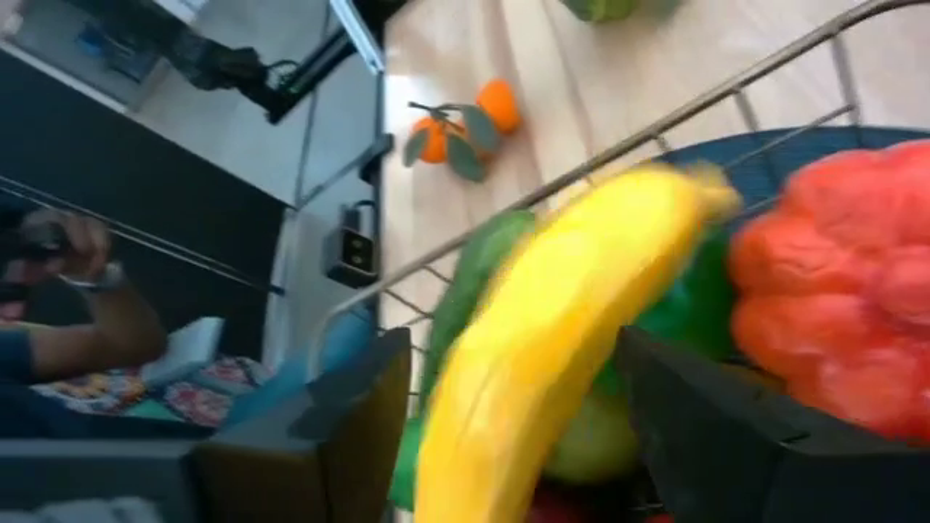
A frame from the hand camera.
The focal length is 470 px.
Query: Making a collage where they overlap and the real depth order is kept, which of the banana or the cucumber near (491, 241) goes in front?
Result: the banana
Query: Would the leaf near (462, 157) lead if the leaf and the cucumber got reeled in toward the camera together?
Result: no
Query: Would the camera flash's light be stronger by the time it reached the leaf than at the banana?
Result: no
